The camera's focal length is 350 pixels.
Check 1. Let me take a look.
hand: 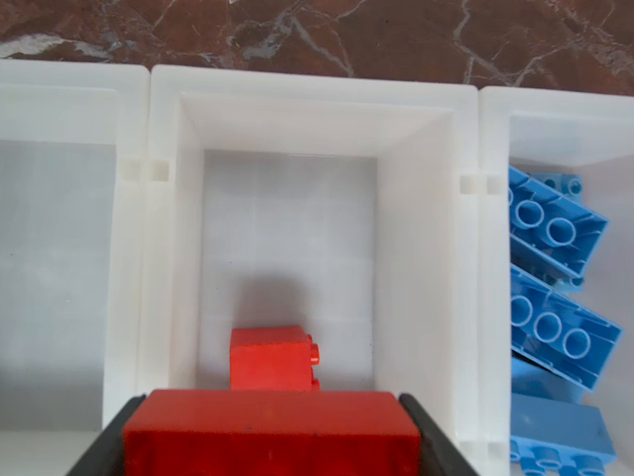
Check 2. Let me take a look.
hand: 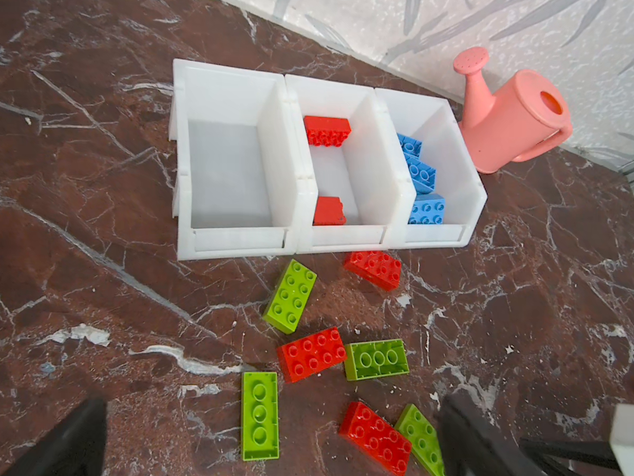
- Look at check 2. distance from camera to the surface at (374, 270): 42 centimetres
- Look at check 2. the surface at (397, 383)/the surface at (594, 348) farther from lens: the surface at (594, 348)
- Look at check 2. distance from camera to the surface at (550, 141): 59 centimetres
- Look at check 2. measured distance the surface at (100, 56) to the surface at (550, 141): 65 centimetres
